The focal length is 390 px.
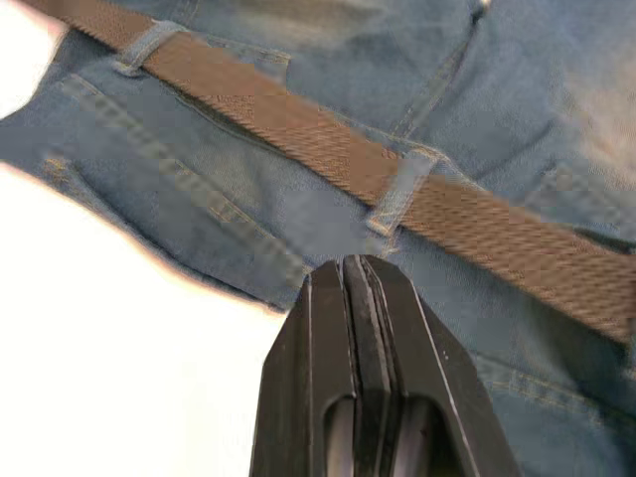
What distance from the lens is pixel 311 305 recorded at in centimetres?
7.0

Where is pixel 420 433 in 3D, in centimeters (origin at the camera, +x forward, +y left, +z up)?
(5.8, -1.6, -3.0)

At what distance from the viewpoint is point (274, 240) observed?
0.596ft

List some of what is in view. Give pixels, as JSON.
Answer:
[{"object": "belt", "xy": [297, 125]}]

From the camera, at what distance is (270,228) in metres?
0.18

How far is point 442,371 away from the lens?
0.199ft

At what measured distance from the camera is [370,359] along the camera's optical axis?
6.1 cm

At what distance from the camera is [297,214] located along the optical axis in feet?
0.61

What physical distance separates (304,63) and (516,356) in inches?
6.95

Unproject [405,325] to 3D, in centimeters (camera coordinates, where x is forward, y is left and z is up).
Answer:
(6.6, -1.5, -1.6)

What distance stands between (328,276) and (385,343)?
2.0 cm

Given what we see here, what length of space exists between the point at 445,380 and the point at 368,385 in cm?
1.2

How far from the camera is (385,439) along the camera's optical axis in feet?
0.20

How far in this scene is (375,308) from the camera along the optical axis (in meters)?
0.07
